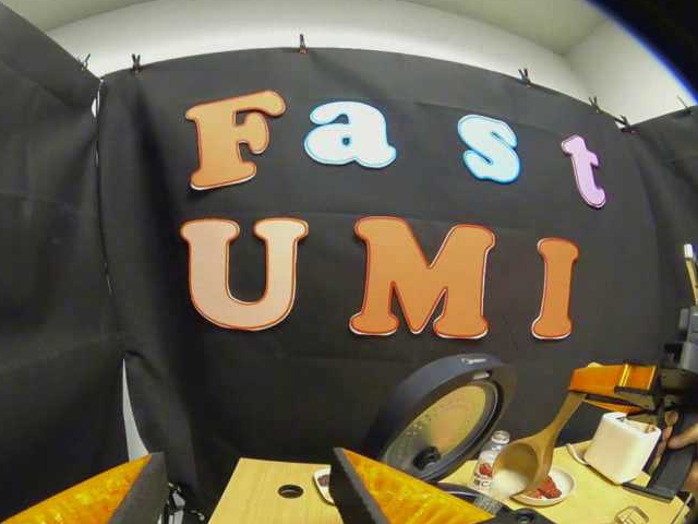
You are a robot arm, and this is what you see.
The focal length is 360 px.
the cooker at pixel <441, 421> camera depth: 0.416 m.
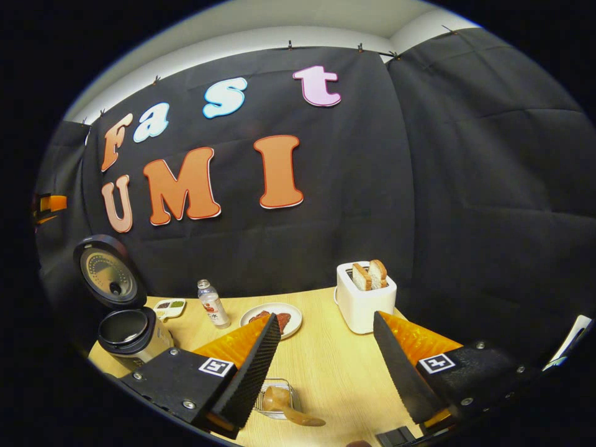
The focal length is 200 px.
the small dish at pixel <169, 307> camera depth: 0.656 m.
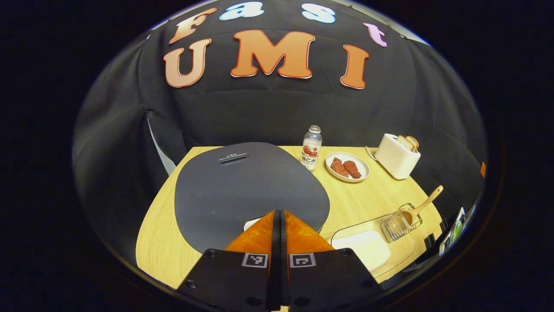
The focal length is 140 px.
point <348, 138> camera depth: 0.725 m.
